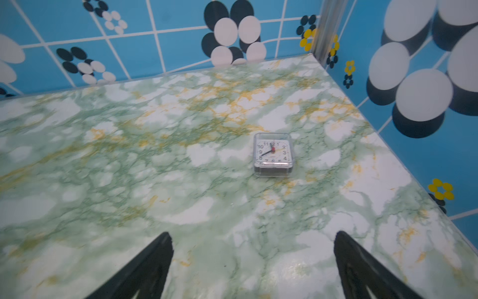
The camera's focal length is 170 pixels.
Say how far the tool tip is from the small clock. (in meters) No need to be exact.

approx. 0.15m

